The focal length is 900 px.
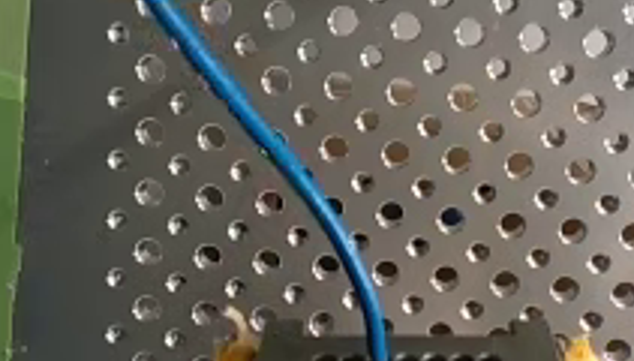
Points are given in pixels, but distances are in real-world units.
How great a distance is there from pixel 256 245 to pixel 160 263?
0.109 ft

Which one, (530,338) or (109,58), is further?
(109,58)

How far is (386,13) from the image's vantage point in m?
0.285

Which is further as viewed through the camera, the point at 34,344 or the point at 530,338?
the point at 34,344

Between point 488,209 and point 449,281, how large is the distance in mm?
29

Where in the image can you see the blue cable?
(250, 115)

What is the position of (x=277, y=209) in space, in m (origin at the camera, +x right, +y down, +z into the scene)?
(-0.013, 0.010, 0.303)

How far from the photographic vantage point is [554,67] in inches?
11.17

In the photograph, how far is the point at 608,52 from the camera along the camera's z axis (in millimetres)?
281

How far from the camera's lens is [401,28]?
28.6 centimetres

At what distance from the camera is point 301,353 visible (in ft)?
0.399

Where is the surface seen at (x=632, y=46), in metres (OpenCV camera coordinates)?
(0.098, -0.042, 0.279)

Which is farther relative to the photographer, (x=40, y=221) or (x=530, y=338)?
(x=40, y=221)

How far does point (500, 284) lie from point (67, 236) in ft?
0.480

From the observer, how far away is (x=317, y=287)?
302 millimetres

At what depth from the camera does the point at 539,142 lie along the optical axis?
0.287 meters

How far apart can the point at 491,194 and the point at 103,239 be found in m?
0.130

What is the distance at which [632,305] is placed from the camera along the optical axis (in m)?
0.293
